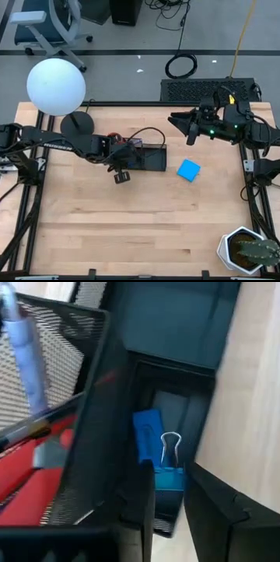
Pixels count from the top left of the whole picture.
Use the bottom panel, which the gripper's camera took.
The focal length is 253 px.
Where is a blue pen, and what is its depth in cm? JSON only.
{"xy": [23, 353], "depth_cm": 11.9}
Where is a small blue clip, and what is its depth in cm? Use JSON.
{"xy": [170, 479], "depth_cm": 10.2}
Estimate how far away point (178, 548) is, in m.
0.186
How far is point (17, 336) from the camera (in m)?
0.114
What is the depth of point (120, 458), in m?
0.183
